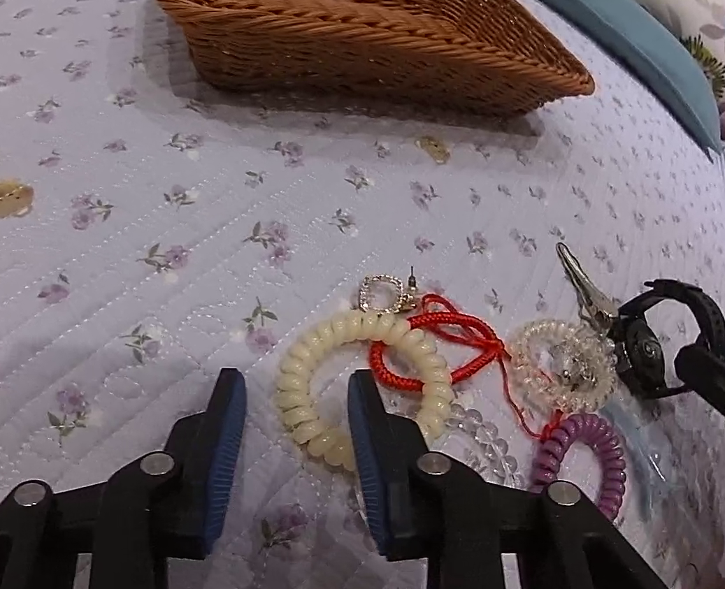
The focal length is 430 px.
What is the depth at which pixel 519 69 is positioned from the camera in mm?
212

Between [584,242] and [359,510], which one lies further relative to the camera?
[584,242]

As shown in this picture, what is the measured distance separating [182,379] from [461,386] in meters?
0.099

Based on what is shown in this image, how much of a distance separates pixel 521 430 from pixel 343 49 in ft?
0.597

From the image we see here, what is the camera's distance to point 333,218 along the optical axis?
6.91 inches

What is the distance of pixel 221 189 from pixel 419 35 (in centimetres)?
12.3

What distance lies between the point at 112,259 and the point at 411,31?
0.168 metres

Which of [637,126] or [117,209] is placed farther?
[637,126]

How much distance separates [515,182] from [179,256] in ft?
0.665

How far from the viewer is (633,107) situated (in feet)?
1.647

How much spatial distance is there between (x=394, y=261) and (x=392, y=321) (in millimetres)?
33

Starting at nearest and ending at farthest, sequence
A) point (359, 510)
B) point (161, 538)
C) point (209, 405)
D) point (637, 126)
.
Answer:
1. point (161, 538)
2. point (209, 405)
3. point (359, 510)
4. point (637, 126)

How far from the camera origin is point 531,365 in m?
0.176

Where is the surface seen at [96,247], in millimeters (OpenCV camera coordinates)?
(-89, -15, 126)

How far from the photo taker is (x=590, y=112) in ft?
1.275

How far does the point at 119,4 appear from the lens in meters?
0.210

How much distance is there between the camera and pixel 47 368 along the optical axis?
0.329 feet

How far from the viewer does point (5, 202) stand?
11.6 centimetres

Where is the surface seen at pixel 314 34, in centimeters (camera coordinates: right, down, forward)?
(-1.7, -11.1, 16.0)

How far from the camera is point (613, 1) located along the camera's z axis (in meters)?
0.558

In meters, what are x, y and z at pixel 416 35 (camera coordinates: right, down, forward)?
(0.030, -0.124, 0.181)

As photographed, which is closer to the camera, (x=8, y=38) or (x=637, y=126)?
(x=8, y=38)

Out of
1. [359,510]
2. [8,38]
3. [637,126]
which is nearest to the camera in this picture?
[359,510]
